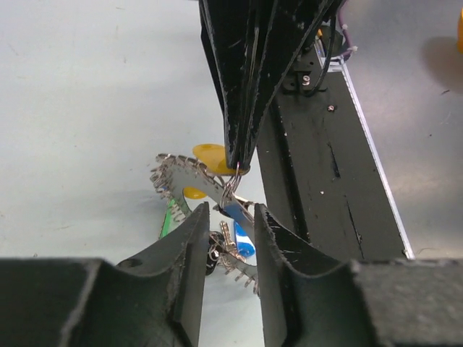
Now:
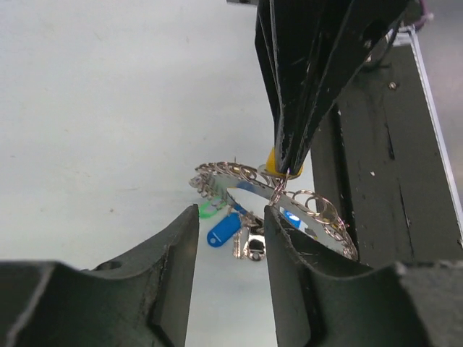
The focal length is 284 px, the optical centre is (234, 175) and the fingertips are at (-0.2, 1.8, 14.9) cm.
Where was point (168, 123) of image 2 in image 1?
[105, 148]
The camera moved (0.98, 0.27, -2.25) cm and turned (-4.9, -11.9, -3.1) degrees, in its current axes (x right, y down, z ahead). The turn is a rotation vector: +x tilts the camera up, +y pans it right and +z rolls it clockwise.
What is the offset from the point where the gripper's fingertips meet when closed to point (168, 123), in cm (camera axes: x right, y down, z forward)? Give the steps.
Match in image 1: (105, 148)
Lens distortion: small
Corrected for the turn = (105, 148) rotated by (4.9, 11.9, 3.1) degrees = (172, 121)
Parallax in x = 172 - 168 = 4 px, too small to triangulate
Estimated depth: about 38.2 cm
Right of the camera = (x - centre x) * depth / focal length = (168 - 234) * 38.2 / 284 = -8.9 cm
Down from the camera = (y - centre y) * depth / focal length = (123 - 175) * 38.2 / 284 = -7.0 cm
From the fingertips = (right, down, depth) - fingertips = (-8.9, -7.0, 38.2) - (-0.2, 1.8, 14.9) = (-8.7, -8.8, 23.3) cm
Would the fingertips close on that exact spot? no
